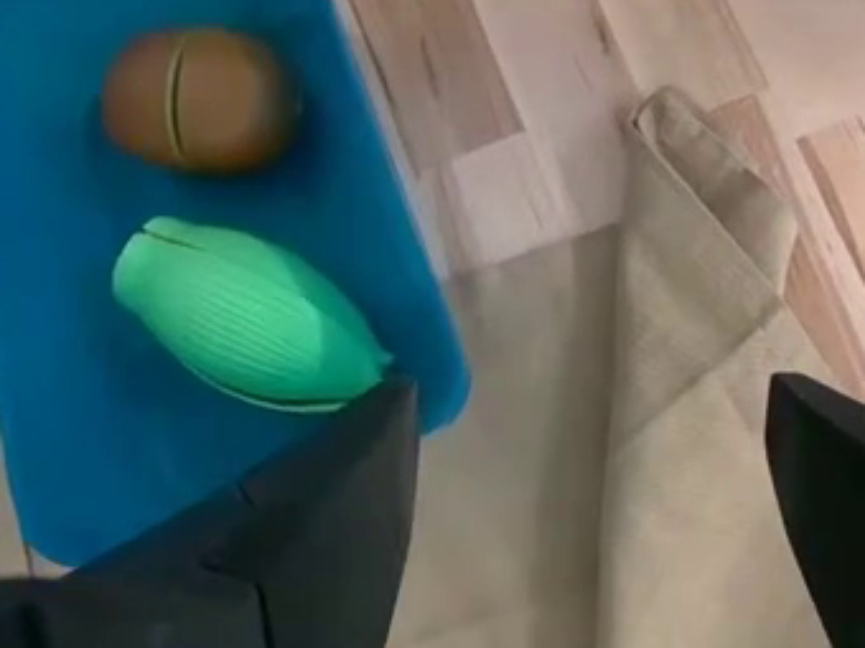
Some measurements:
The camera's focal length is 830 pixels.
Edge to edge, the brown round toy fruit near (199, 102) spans 6.0 cm.
